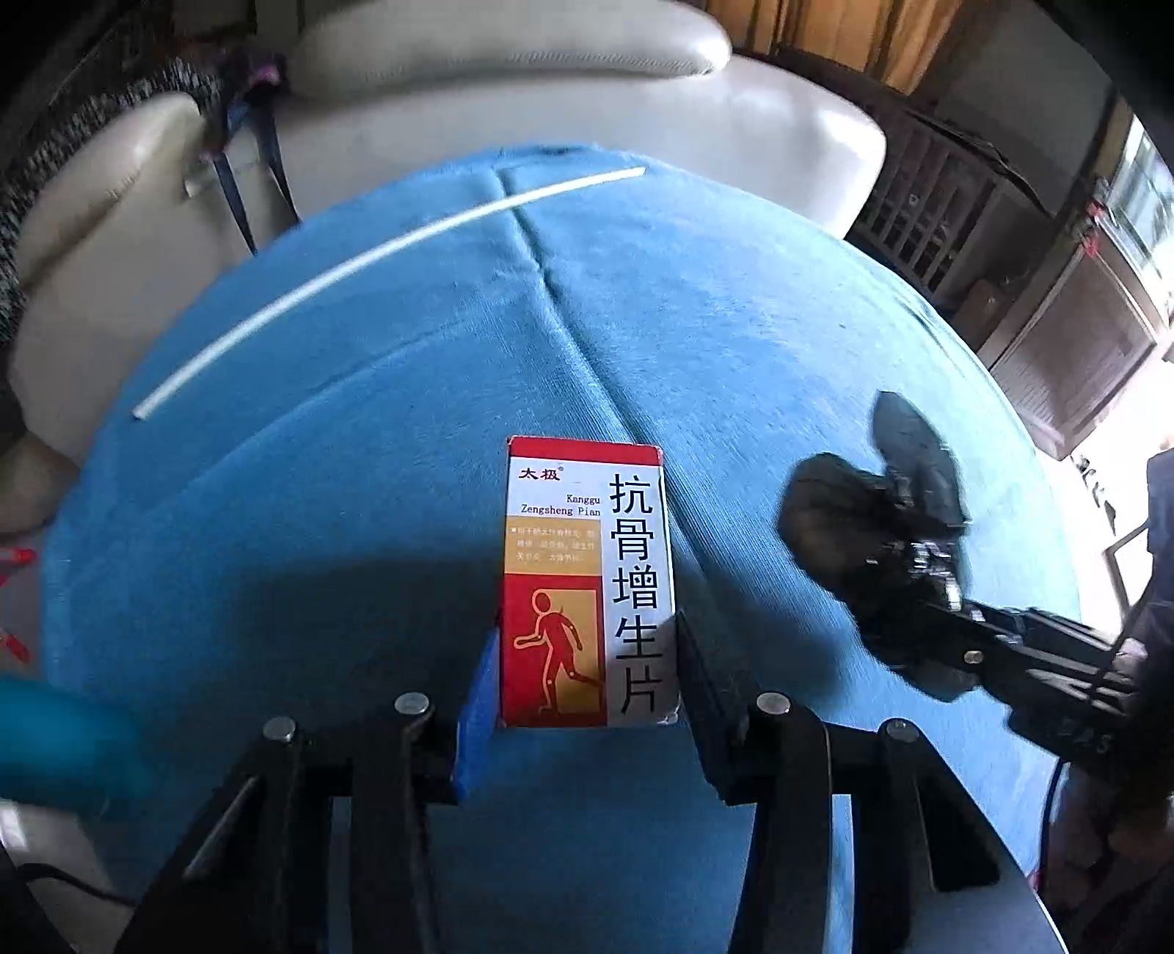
Question: If one arm comes in from the left edge of the photo and another from the right, which arm is nearer to the white straw, right or left?
Answer: Left.

Question: Is a small rightward camera yaw a good way to centre the white straw?
Answer: No.

